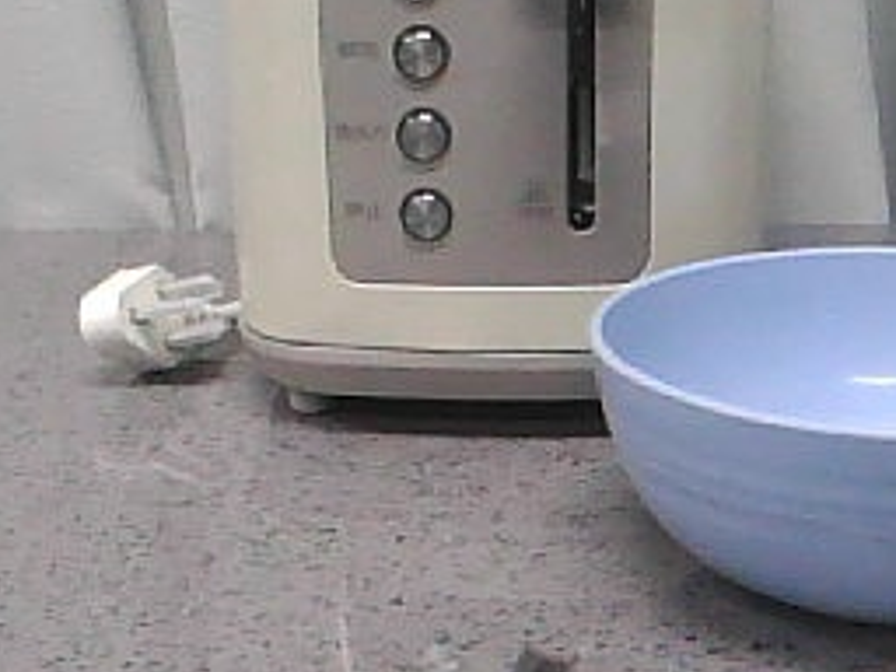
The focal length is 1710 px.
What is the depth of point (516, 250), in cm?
43.8
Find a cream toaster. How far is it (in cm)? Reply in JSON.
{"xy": [491, 47], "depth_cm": 42.0}
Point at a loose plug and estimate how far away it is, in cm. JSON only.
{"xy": [148, 316], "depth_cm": 49.7}
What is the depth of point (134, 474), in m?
0.44
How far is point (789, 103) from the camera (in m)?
0.68
